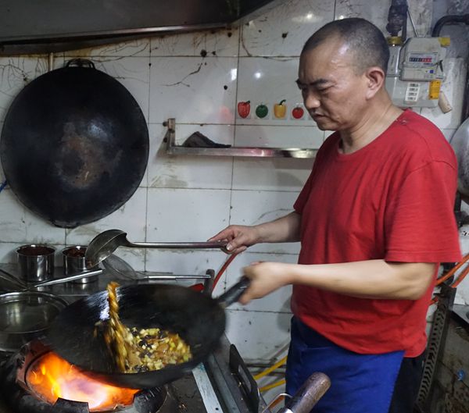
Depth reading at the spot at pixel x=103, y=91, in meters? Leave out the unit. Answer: 1.77
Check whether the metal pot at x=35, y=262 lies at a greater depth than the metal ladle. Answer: yes
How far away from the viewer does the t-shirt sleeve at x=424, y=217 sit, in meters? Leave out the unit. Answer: 1.07
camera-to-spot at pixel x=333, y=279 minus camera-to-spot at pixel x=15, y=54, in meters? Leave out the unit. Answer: -0.69
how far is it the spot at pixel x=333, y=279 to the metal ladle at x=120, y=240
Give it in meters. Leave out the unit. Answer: 0.56
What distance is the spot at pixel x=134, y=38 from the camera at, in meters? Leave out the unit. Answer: 1.76
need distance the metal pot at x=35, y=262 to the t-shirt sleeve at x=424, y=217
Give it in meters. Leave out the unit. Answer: 1.19
